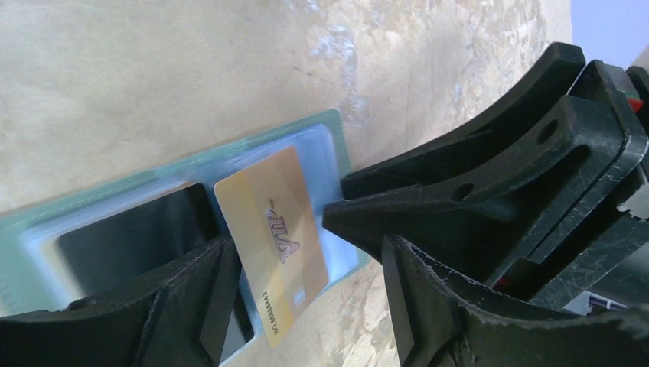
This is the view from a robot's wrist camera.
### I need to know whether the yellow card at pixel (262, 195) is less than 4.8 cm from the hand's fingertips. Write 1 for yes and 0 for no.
1

